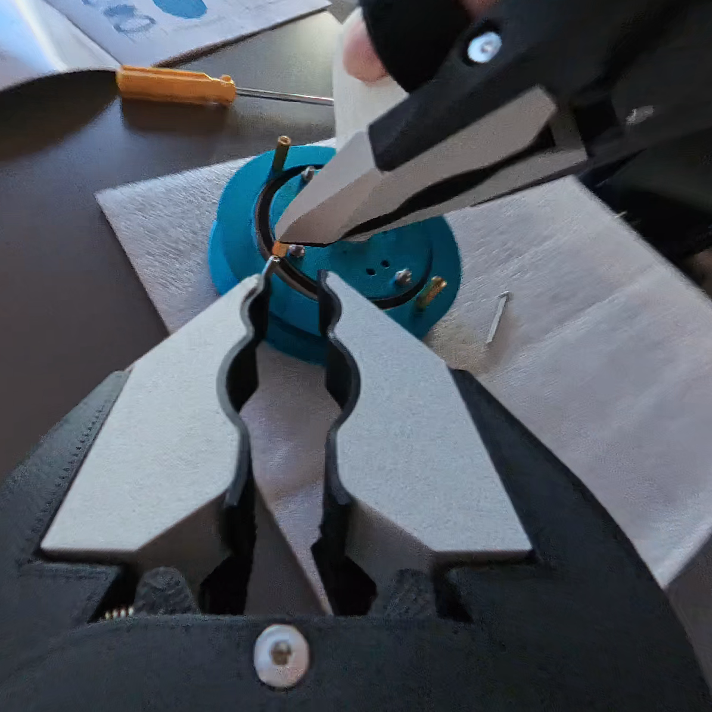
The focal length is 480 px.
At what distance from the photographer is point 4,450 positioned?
160mm

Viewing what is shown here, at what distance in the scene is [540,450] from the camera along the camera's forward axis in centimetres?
8.4

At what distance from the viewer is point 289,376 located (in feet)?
0.684

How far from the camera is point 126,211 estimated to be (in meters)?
0.222

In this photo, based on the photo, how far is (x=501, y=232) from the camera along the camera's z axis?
0.986ft

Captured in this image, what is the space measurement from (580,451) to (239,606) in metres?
0.163

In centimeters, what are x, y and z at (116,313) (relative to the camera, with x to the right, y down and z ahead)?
(-10.6, -1.9, 19.8)

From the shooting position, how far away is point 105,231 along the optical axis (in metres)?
0.215

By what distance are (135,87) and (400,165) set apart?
0.224 meters

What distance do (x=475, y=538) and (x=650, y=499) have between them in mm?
204

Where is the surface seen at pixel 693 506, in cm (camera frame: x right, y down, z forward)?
(14.8, 6.6, 24.2)

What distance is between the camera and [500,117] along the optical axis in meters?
0.112

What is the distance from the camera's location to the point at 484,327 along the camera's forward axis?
257mm

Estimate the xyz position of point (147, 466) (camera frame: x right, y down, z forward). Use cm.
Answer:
(-3.3, 1.7, 7.4)

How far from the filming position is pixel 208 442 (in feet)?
0.257
